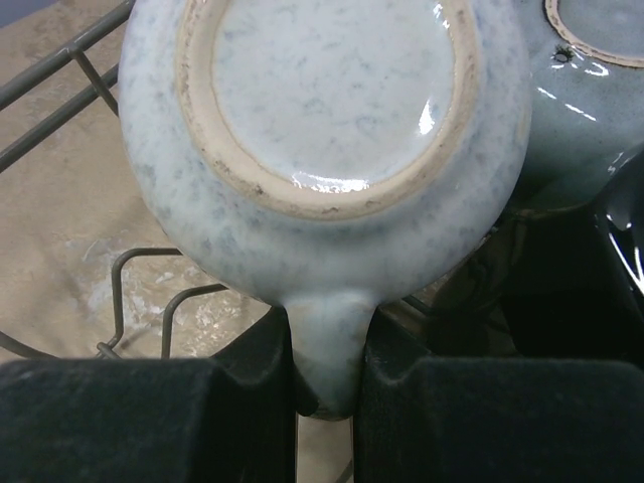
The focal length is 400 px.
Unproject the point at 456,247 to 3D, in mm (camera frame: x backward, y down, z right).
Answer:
(-79, 0, 26)

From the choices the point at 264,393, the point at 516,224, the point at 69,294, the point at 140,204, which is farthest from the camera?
the point at 140,204

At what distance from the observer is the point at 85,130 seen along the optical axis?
237 mm

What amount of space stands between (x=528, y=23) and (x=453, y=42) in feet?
0.332

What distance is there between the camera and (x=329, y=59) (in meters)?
0.067

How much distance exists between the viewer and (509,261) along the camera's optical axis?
111mm

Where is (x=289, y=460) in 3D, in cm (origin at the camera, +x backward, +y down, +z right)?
(-9.7, 5.3, -1.0)

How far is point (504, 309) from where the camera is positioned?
108 millimetres

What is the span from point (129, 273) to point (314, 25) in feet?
0.566

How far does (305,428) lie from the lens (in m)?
0.168

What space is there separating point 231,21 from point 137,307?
0.162 metres

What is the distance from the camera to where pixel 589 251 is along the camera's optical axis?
0.269 feet

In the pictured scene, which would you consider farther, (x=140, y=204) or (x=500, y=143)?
(x=140, y=204)

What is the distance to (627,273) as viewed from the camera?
0.075m

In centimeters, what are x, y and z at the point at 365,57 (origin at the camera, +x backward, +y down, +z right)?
(-6.7, -3.2, 0.6)

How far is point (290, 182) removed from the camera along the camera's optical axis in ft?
0.217

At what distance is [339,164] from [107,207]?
0.635 feet

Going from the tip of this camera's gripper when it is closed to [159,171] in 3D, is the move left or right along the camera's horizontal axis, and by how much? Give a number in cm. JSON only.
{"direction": "left", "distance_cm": 3.0}

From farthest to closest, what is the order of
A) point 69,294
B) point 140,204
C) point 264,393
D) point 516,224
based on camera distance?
point 140,204 → point 69,294 → point 516,224 → point 264,393

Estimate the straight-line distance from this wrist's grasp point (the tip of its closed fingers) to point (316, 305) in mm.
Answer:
70

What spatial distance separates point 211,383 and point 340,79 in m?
0.052

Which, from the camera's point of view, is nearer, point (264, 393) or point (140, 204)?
point (264, 393)

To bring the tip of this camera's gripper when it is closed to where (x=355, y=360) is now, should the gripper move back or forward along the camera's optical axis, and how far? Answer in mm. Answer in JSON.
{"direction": "back", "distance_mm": 65}

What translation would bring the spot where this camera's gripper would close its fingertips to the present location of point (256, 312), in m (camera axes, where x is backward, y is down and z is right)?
(-0.040, 0.016, -0.034)

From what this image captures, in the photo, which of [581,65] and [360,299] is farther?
[581,65]

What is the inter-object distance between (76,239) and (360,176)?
0.198 metres

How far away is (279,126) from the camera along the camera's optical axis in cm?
6.7
